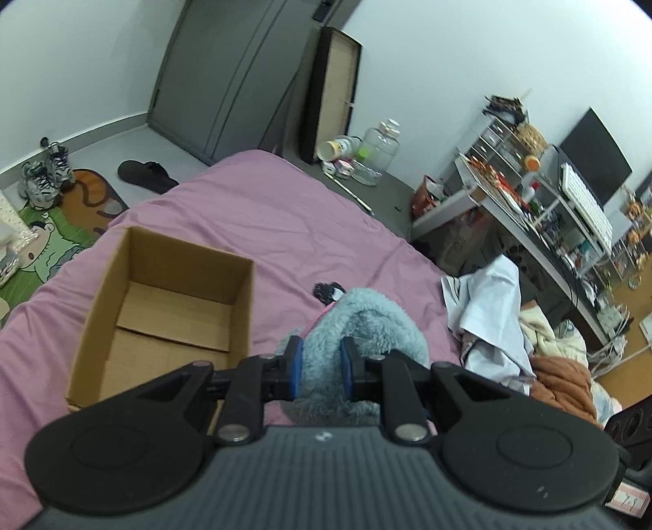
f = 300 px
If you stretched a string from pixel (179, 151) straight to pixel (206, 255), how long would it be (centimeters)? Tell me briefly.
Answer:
The 3D distance between pixel (179, 151) and pixel (206, 255) comes to 128.5 cm.
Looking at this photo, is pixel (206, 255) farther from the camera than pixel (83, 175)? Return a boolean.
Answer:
False
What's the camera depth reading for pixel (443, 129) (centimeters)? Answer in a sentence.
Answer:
Seen from the camera, pixel (443, 129) lies at a depth of 97.7 cm.
